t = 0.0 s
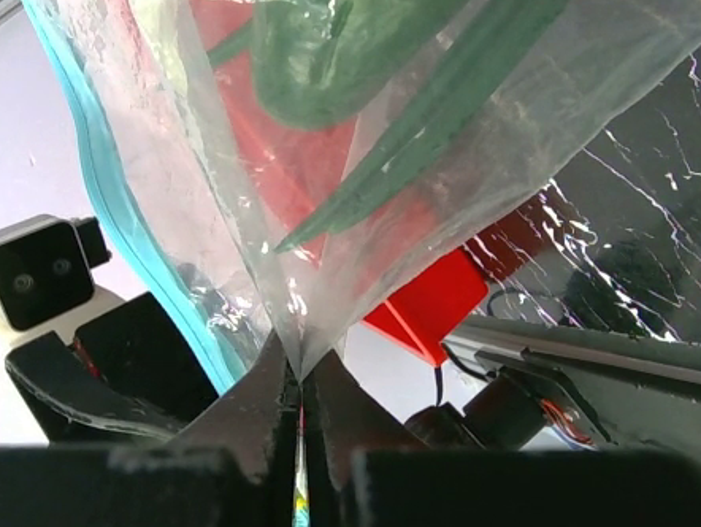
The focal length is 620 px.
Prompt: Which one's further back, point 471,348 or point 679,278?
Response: Point 471,348

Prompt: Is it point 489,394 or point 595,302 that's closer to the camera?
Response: Point 595,302

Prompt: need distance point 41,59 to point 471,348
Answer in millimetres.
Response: 689mm

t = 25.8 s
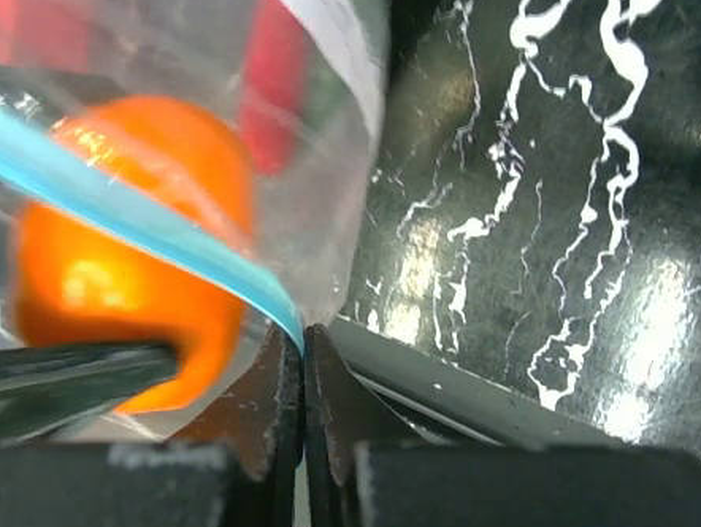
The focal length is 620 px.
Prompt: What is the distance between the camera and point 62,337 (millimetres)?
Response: 142mm

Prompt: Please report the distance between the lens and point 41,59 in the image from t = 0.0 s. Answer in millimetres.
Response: 827mm

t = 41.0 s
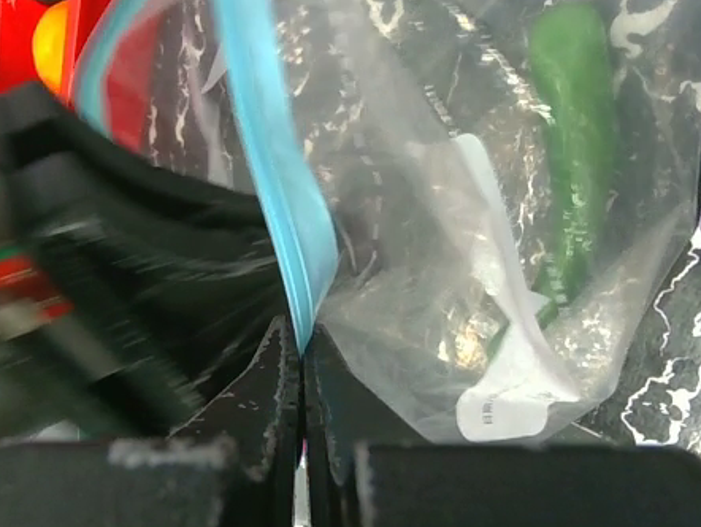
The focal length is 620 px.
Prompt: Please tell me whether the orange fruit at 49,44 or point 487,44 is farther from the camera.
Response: The orange fruit at 49,44

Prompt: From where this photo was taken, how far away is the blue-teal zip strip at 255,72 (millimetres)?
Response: 128mm

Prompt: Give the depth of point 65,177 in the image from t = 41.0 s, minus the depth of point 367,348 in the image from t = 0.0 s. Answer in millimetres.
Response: -773mm

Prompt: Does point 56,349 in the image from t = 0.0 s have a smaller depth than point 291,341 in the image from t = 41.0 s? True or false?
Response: False

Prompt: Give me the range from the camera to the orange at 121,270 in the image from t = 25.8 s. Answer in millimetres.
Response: 138mm

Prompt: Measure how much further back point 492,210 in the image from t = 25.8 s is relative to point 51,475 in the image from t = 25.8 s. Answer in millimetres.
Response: 291mm

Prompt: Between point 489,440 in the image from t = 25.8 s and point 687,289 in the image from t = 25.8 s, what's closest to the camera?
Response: Point 687,289 in the image from t = 25.8 s

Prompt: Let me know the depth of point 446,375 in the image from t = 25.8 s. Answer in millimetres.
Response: 356mm

